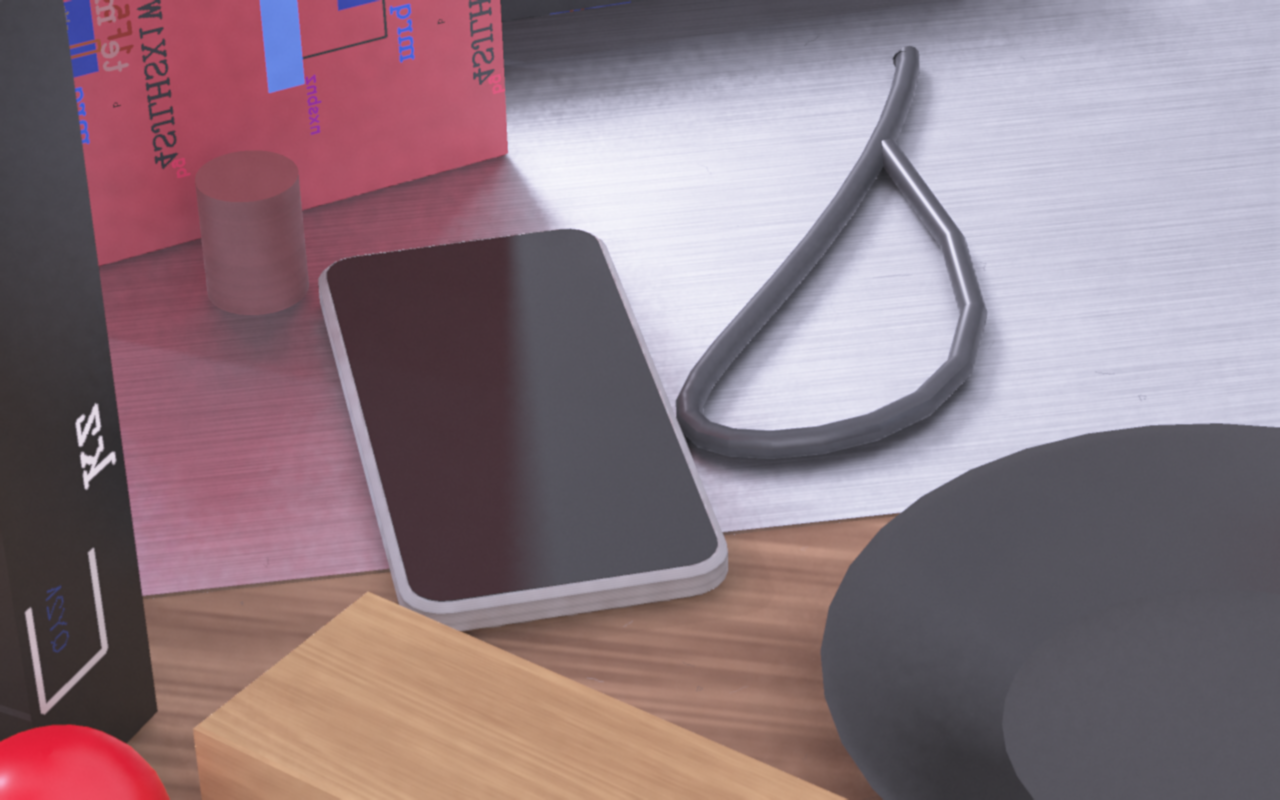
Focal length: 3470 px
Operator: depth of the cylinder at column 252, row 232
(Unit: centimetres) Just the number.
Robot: 82.2
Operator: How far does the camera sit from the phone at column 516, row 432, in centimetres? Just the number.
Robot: 77.5
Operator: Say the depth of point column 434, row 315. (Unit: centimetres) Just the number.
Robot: 81.7
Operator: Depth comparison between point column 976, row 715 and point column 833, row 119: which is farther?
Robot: point column 833, row 119
